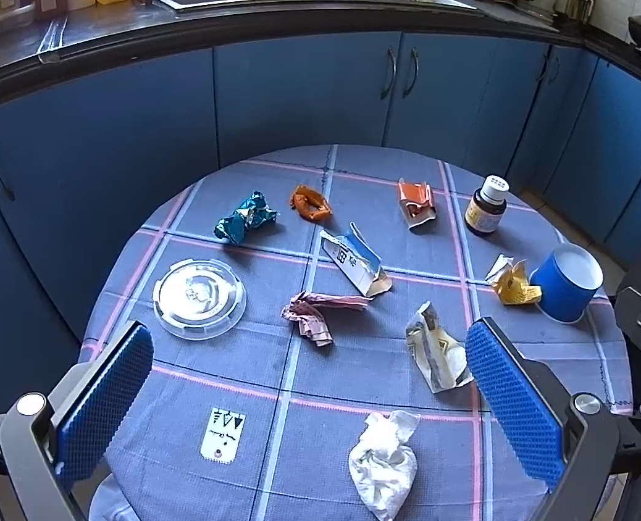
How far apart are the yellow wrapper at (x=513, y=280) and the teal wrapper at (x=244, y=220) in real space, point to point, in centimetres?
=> It's about 29.4 centimetres.
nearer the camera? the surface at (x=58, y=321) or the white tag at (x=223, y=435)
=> The white tag at (x=223, y=435) is in front.
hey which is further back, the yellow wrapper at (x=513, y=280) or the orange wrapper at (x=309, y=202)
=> The farther one is the orange wrapper.
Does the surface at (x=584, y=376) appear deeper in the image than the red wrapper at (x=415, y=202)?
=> no
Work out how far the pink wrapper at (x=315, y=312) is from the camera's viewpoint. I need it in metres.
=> The pink wrapper at (x=315, y=312) sits about 0.337 metres away.
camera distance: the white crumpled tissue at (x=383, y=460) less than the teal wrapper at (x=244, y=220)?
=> yes
